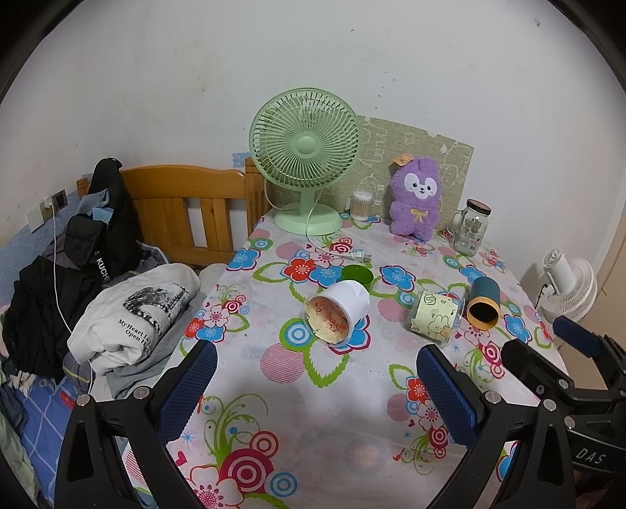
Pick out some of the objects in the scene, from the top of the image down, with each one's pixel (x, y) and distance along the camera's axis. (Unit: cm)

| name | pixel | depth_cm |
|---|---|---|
| green desk fan | [304, 140] | 38.8 |
| purple plush toy | [415, 186] | 54.4 |
| wooden headboard | [158, 194] | 66.3 |
| cotton swab container | [362, 201] | 61.8 |
| glass mason jar | [468, 226] | 51.9 |
| dark green cup | [360, 274] | 39.4 |
| dark green cup | [483, 307] | 37.8 |
| white paper cup | [333, 314] | 34.0 |
| white sweatshirt | [124, 323] | 35.3 |

